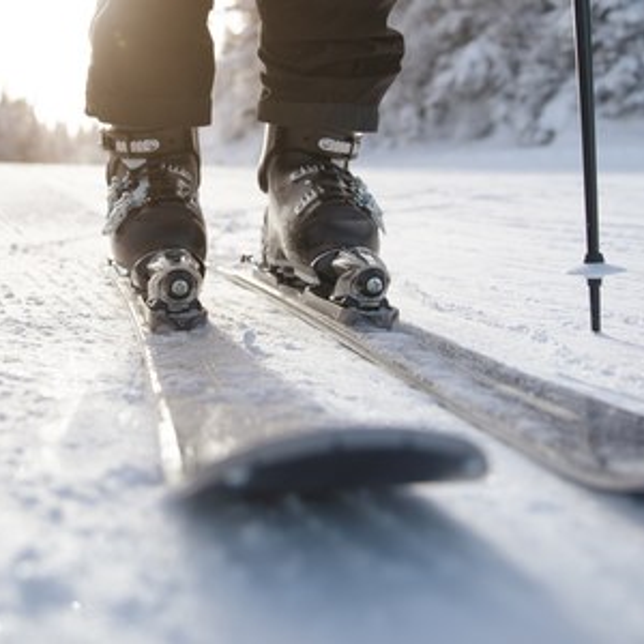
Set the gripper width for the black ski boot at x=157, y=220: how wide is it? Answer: approximately 0.14 meters
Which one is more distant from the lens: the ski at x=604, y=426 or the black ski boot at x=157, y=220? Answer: the black ski boot
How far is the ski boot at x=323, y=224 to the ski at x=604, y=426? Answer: approximately 0.72 meters
